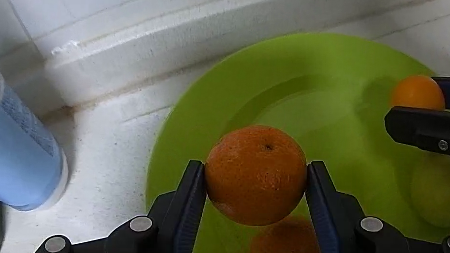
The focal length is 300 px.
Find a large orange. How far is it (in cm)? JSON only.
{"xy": [257, 167], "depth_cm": 10.1}
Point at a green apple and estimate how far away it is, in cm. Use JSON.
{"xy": [437, 193], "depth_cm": 12.4}
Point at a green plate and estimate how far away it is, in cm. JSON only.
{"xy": [324, 88], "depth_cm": 20.5}
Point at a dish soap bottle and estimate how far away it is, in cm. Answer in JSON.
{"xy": [18, 165], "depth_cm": 11.8}
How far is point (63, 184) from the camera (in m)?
0.156
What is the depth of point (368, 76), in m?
0.204
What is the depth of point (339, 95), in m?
0.203
